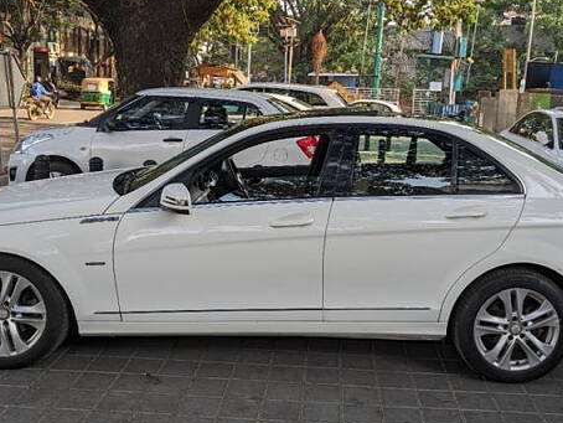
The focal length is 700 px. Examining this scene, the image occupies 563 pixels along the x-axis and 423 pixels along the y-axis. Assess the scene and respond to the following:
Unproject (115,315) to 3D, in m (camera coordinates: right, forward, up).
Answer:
(-0.96, 4.10, -0.60)

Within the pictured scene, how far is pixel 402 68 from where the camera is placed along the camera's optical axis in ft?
169

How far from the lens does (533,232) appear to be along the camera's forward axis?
3.92 metres

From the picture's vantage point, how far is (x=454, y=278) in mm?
3964

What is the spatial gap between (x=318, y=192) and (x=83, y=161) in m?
4.90

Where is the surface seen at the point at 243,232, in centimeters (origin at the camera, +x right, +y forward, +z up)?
(-21, 397, -12)

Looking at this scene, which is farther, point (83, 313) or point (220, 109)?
point (220, 109)

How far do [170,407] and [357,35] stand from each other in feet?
128

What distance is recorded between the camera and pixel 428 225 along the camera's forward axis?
3926 millimetres

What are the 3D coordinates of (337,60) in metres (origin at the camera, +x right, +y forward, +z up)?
(3.51, 43.23, 9.42)

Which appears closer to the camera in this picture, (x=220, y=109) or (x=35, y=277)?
(x=35, y=277)

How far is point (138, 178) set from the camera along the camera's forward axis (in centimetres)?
453

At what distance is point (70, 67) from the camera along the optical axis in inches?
1983

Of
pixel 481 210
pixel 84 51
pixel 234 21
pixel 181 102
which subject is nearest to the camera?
pixel 481 210

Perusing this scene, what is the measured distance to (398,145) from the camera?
4.16 meters

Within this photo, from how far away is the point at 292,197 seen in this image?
4.05m

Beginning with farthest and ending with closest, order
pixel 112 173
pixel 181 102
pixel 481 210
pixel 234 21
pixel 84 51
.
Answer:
1. pixel 84 51
2. pixel 234 21
3. pixel 181 102
4. pixel 112 173
5. pixel 481 210

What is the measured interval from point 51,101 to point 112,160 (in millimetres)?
20572

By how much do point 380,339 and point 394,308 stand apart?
419mm

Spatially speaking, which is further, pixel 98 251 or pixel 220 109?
pixel 220 109

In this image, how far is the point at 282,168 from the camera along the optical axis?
196 inches

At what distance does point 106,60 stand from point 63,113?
1291cm

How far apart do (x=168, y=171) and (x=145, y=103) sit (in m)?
4.29
